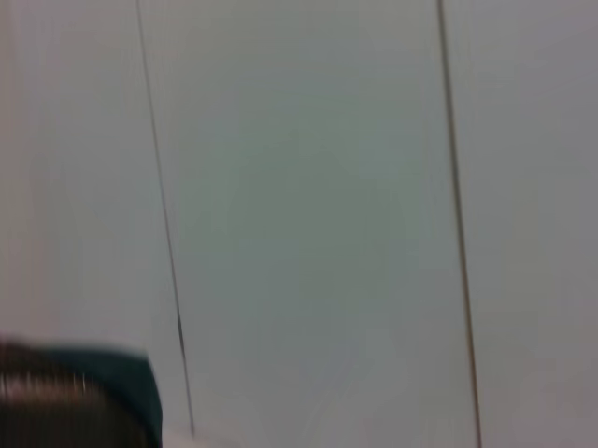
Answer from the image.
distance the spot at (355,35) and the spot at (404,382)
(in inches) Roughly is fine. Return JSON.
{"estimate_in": 11}
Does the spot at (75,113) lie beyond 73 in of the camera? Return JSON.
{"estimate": false}
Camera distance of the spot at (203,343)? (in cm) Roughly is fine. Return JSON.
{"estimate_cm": 63}
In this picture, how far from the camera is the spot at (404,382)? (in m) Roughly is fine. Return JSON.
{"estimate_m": 0.46}
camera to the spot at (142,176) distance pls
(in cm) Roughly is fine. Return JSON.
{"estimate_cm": 66}
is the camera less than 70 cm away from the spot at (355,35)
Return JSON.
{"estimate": true}
